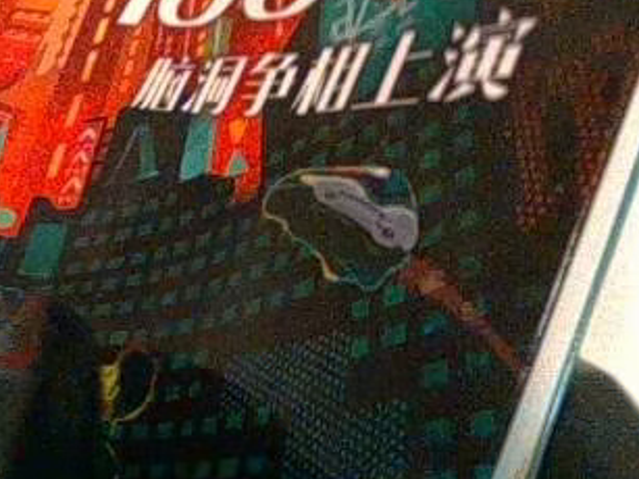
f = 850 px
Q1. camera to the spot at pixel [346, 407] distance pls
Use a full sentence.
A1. In this image, the depth of the spot at pixel [346, 407] is roughly 83 millimeters.

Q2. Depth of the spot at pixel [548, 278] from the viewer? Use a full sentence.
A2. Looking through the camera, the spot at pixel [548, 278] is about 78 millimeters away.

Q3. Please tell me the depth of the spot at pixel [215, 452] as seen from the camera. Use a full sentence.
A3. From where the picture was taken, the spot at pixel [215, 452] is about 91 millimeters away.

